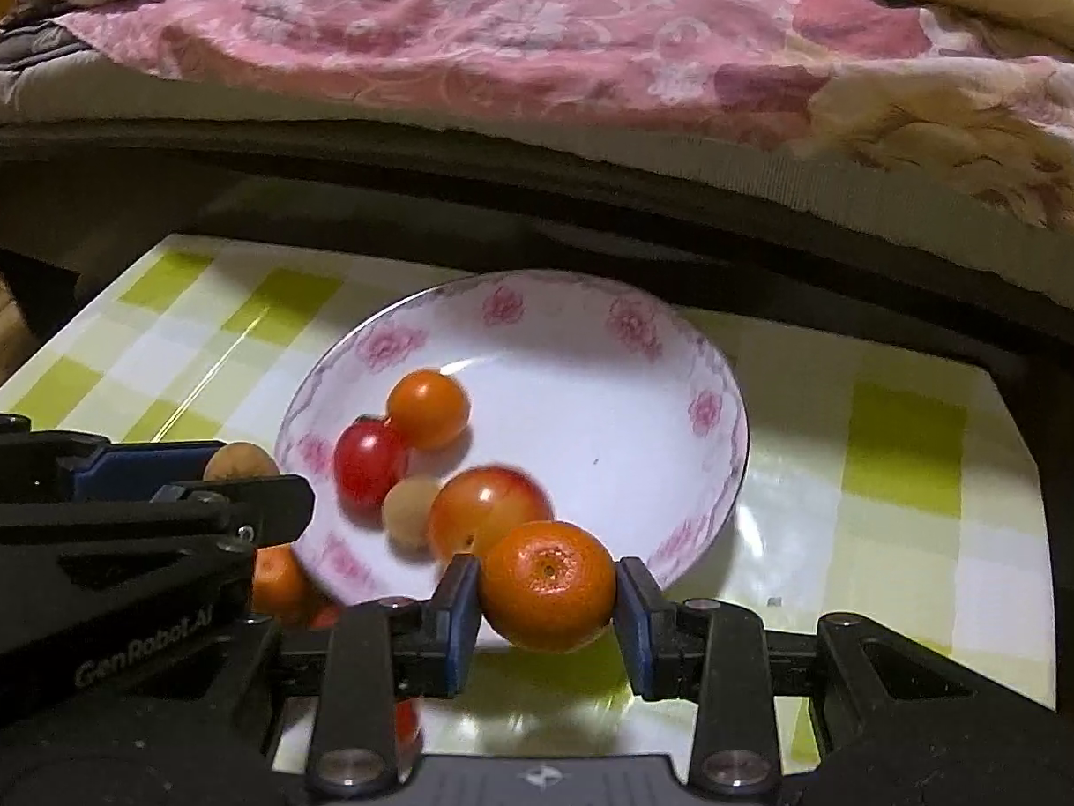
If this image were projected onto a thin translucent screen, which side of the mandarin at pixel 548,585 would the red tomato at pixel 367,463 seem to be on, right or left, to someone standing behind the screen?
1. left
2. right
2.
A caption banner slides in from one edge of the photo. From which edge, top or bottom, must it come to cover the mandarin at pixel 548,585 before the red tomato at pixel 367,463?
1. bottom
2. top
1.
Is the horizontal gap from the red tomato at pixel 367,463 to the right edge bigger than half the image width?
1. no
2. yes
2.
